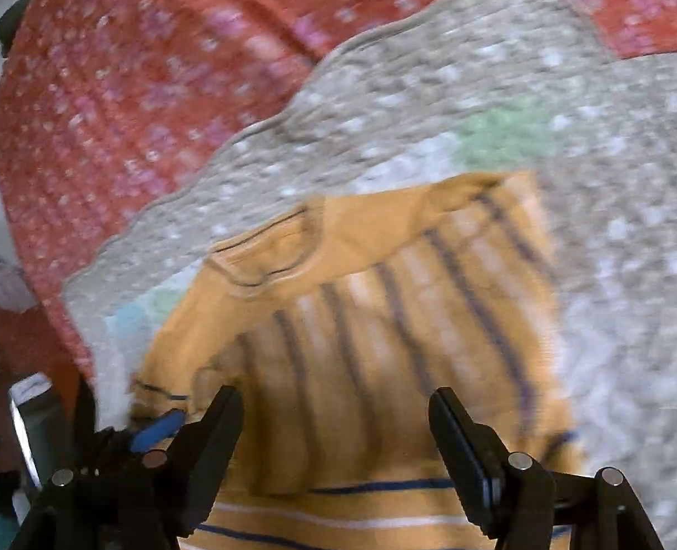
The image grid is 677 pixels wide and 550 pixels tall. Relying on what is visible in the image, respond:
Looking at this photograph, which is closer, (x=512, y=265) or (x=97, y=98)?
(x=512, y=265)

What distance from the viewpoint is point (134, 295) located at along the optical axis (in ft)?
1.42

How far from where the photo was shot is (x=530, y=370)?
13.7 cm

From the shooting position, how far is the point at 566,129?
0.610ft

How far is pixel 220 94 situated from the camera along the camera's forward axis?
26.9 cm

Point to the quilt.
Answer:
(647, 252)

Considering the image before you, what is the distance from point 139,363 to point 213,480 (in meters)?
0.44

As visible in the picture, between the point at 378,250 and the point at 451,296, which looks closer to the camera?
the point at 451,296

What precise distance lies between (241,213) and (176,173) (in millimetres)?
91

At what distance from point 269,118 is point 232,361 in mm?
218

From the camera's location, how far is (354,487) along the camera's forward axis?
15.6 cm

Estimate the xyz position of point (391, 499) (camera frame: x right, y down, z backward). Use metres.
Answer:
(0.027, 0.112, -0.143)

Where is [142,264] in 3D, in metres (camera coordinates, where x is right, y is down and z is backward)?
(-0.261, -0.018, -0.402)

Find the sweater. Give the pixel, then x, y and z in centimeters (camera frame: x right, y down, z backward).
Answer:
[369, 319], at (1.9, 2.7, -20.6)

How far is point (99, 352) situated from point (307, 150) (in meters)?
0.52

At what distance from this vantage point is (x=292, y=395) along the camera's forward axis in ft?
0.71

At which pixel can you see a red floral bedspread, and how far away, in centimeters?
[174,58], 24.2 centimeters

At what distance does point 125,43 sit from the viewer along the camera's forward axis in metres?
0.23

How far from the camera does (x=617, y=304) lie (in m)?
0.13

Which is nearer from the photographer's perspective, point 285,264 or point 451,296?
point 451,296
